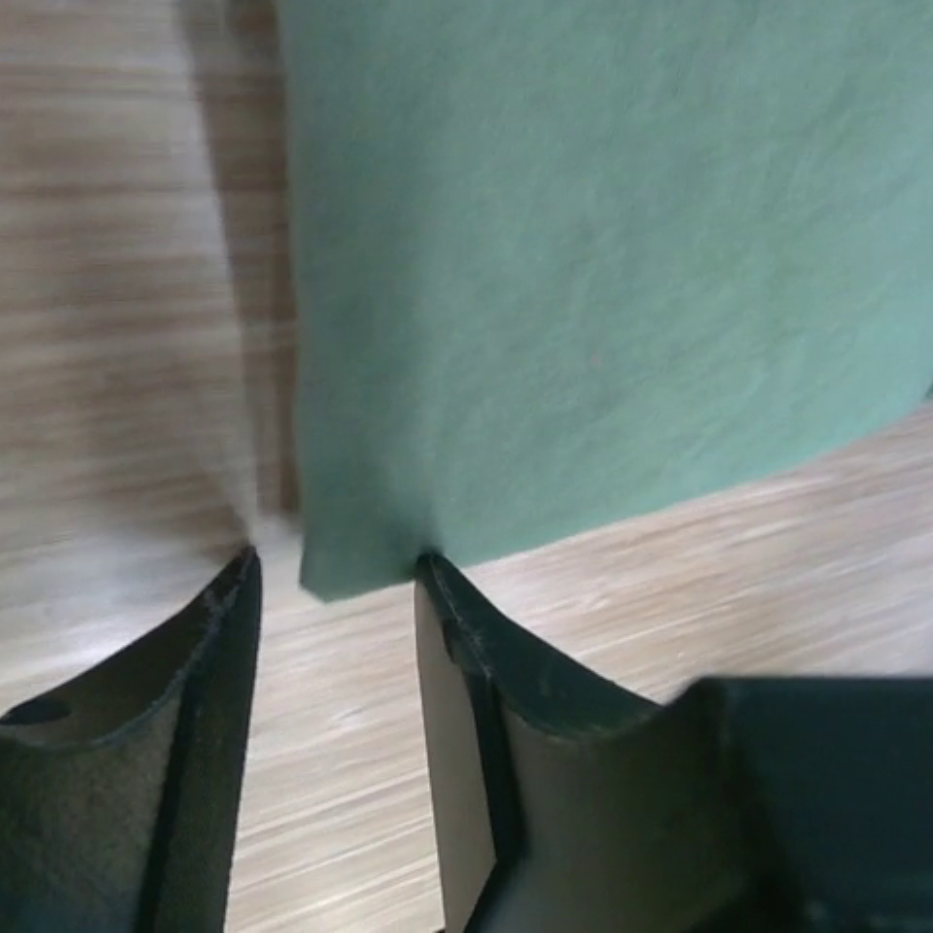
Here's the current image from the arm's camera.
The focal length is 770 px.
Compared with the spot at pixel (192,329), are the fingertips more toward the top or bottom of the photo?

bottom

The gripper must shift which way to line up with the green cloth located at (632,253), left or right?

right

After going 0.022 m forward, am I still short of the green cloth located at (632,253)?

yep

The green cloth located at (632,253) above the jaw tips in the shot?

yep

